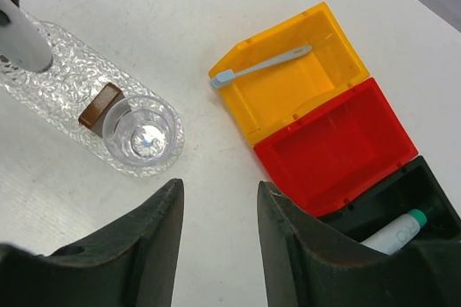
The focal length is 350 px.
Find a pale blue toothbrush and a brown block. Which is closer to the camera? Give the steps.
Pale blue toothbrush: at (260, 67), depth ≈ 48.2 cm
Brown block: at (102, 103), depth ≈ 40.2 cm
Compare the depths: 40.2 < 48.2
Closer: brown block
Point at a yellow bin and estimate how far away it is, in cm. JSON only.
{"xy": [294, 97], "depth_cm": 51.9}
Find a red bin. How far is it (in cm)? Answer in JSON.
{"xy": [337, 146], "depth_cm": 51.7}
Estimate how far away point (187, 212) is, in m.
0.477
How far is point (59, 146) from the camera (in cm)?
46.7
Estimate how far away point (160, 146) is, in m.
0.454
